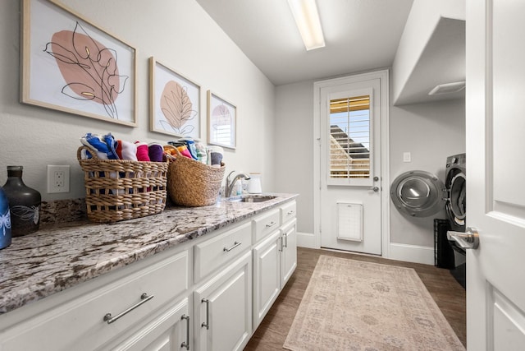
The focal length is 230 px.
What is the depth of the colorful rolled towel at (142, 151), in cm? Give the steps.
Edges: (139, 141), (142, 161)
Physical size: about 9.9 cm
Apparent size = sqrt((142 - 139)^2 + (161 - 141)^2) = 20 px
Depth = focal length * physical size / apparent size = 230 * 9.9 / 20 = 113.8 cm
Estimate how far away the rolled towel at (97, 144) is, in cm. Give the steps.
Edges: (82, 136), (110, 158)
Physical size: about 14.4 cm
Apparent size = sqrt((110 - 82)^2 + (158 - 136)^2) = 36 px
Depth = focal length * physical size / apparent size = 230 * 14.4 / 36 = 92.0 cm
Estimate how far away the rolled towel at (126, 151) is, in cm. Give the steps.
Edges: (116, 150), (136, 150)
Physical size: about 9.1 cm
Apparent size = 136 - 116 = 20 px
Depth = focal length * physical size / apparent size = 230 * 9.1 / 20 = 104.7 cm
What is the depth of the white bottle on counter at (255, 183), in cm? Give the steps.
Edges: (254, 172), (254, 193)
Physical size: about 23.1 cm
Apparent size = 193 - 172 = 21 px
Depth = focal length * physical size / apparent size = 230 * 23.1 / 21 = 253.0 cm
